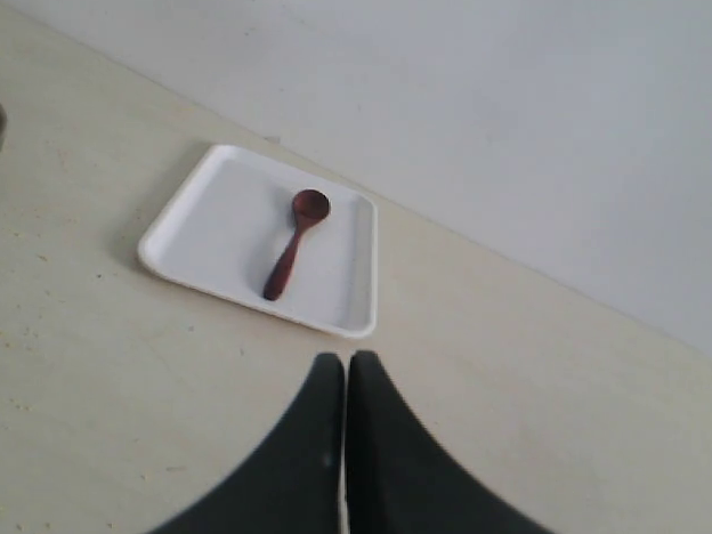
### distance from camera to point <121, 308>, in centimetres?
It's roughly 38.1 centimetres from the lens.

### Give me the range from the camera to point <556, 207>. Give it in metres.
Maybe 0.644 metres.

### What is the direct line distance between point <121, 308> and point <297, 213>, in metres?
Looks like 0.215 metres.

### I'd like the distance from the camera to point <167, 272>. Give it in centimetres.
Approximately 41.5 centimetres.

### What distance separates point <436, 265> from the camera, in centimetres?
That's 60.7 centimetres.

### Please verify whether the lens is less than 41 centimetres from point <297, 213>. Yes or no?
no

